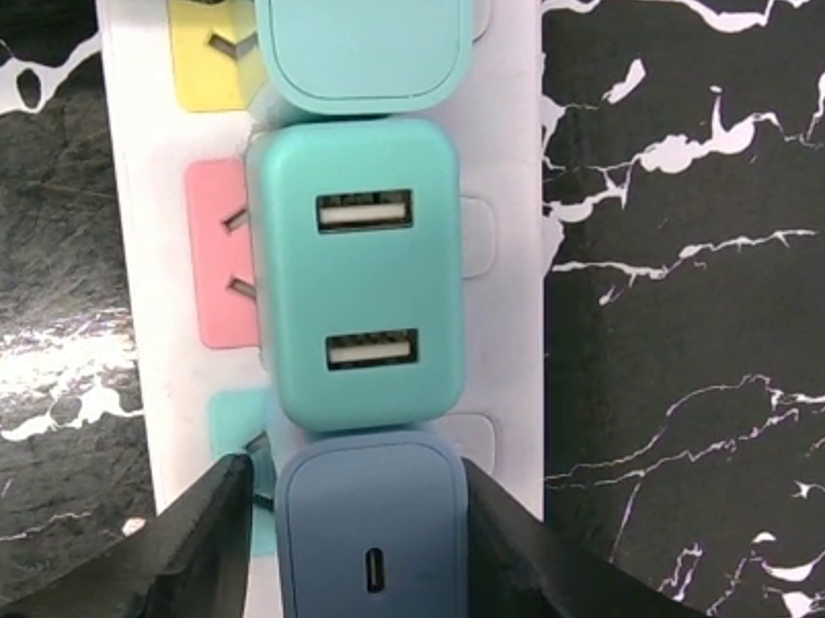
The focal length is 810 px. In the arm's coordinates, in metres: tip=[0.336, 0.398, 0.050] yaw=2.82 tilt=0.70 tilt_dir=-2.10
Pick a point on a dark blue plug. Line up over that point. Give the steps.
Dark blue plug: pixel (372, 567)
Going straight down, the gripper lands at: (343, 474)
Offset right in the picture ≈ -0.001 m
Offset up in the picture ≈ -0.004 m
Picture right, in the arm's axes = (cos(yaw), sin(yaw)) = (cos(2.82), sin(2.82)) = (-0.949, 0.316)
Picture up, in the arm's axes = (-sin(yaw), cos(yaw)) = (-0.316, -0.949)
Move = offset right * picture right + offset up * picture up = -0.001 * (-0.949, 0.316) + (-0.004) * (-0.316, -0.949) = (0.002, 0.003) m
Target = tip + move = (0.336, 0.398) + (0.002, 0.003) = (0.338, 0.401) m
Length of the move = sqrt(0.002^2 + 0.003^2) = 0.004 m
Lined up already (within 0.02 m)? 0.004 < 0.02, so yes
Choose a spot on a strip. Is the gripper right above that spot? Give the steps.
Strip: pixel (509, 177)
Going straight down, the gripper lands at: (343, 474)
Offset right in the picture ≈ 0.031 m
Offset up in the picture ≈ 0.053 m
Picture right, in the arm's axes = (cos(yaw), sin(yaw)) = (cos(2.82), sin(2.82)) = (-0.949, 0.316)
Picture up, in the arm's axes = (-sin(yaw), cos(yaw)) = (-0.316, -0.949)
Move = offset right * picture right + offset up * picture up = 0.031 * (-0.949, 0.316) + 0.053 * (-0.316, -0.949) = (-0.046, -0.041) m
Target = tip + move = (0.336, 0.398) + (-0.046, -0.041) = (0.290, 0.357) m
Length of the move = sqrt((-0.046)^2 + (-0.041)^2) = 0.062 m
Lined up (within 0.02 m)? 0.062 >= 0.02, so no
